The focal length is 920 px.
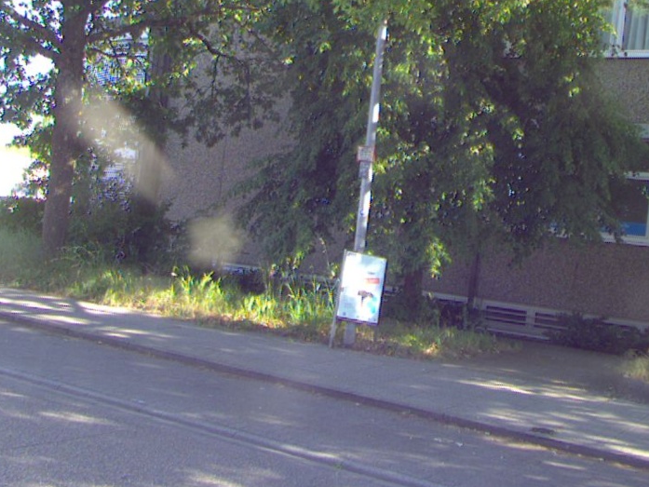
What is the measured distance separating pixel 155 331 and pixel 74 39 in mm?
6964

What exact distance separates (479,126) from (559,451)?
7.32 metres

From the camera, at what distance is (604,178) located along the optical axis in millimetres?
14610

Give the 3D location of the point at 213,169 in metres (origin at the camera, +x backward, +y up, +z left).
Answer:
(-24.74, 1.93, 2.97)

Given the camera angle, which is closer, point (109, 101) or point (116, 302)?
point (116, 302)

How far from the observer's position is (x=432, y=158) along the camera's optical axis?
556 inches

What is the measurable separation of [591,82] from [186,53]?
11.7 metres

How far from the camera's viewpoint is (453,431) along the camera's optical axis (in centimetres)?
831

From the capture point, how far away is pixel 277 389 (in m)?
9.31

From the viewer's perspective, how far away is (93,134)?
22612 millimetres

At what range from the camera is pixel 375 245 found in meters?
14.1

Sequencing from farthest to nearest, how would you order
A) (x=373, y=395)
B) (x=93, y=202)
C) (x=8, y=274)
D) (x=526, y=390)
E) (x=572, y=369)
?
1. (x=93, y=202)
2. (x=8, y=274)
3. (x=572, y=369)
4. (x=526, y=390)
5. (x=373, y=395)

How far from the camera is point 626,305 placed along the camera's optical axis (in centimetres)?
1903

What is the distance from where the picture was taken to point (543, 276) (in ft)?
65.5

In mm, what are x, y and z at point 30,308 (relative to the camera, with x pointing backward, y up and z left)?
(-12538, -865, 4020)

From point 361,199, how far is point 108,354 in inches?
155

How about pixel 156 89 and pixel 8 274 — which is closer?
pixel 8 274

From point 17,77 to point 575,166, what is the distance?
473 inches

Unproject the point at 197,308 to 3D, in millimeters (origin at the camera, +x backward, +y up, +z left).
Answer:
(-13604, -932, 1881)

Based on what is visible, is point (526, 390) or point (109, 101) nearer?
point (526, 390)

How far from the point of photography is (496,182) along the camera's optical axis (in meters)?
15.3

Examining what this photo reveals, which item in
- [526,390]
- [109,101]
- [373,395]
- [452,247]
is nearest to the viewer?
[373,395]

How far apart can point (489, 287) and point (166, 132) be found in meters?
10.3
